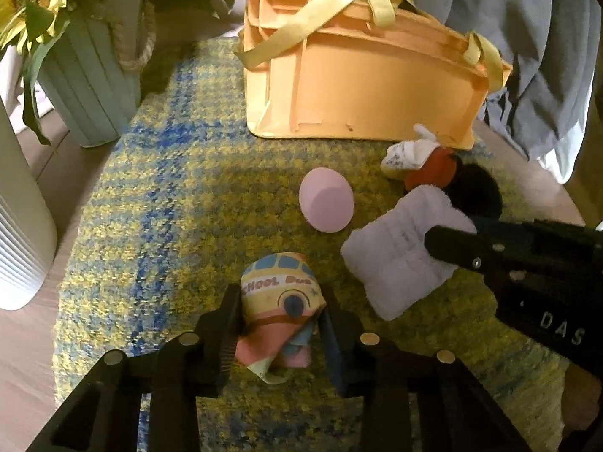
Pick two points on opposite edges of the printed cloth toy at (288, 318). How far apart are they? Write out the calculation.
True size ~ 3.0 cm
Endpoints: (243, 315), (313, 320)
Apparent size = sqrt((313 - 243)**2 + (320 - 315)**2) = 70 px
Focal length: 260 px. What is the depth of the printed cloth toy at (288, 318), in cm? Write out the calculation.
Depth = focal length * true size / apparent size = 260 * 3.0 / 70 = 11.1 cm
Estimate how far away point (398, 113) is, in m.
0.230
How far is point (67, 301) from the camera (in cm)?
12.9
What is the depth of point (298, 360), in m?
0.098
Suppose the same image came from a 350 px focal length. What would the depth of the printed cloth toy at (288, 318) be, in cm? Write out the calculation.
Depth = focal length * true size / apparent size = 350 * 3.0 / 70 = 15.0 cm
